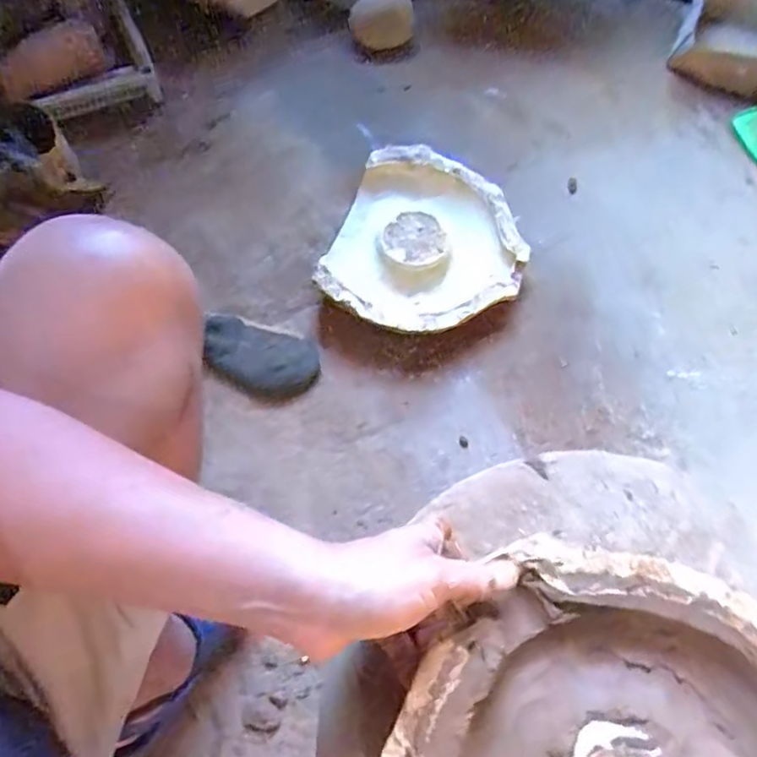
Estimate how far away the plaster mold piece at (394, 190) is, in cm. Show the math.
Edges: (349, 209), (519, 293)
Actual span ~ 26.7 cm
Span in pixels = sqrt((519 - 349)**2 + (293 - 209)**2) = 190 px
Focal length ~ 610 px
Depth = focal length * actual span / span in pixels = 610 * 26.7 / 190 = 85.7 cm
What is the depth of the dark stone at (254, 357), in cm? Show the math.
Edges: (204, 341), (319, 376)
Actual span ~ 16.3 cm
Span in pixels = sqrt((319 - 204)**2 + (376 - 341)**2) = 120 px
Depth = focal length * actual span / span in pixels = 610 * 16.3 / 120 = 82.9 cm
